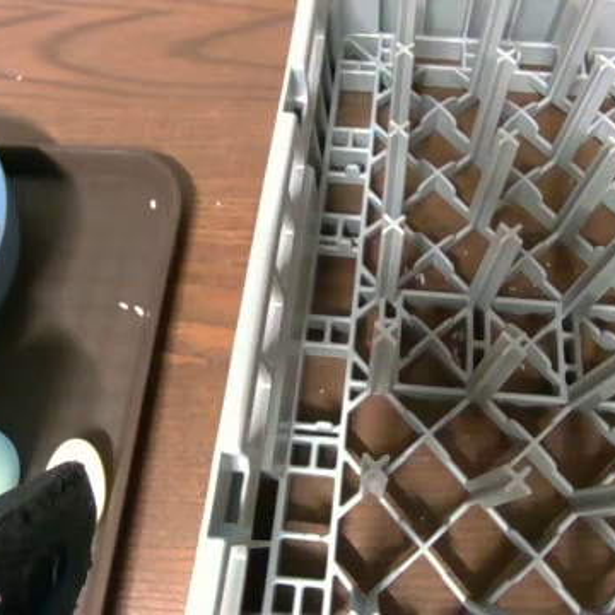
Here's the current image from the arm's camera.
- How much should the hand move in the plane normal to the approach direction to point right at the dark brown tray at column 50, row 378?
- 6.9 inches left / 3.8 inches down
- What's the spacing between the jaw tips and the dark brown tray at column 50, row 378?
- roughly 11.0 inches
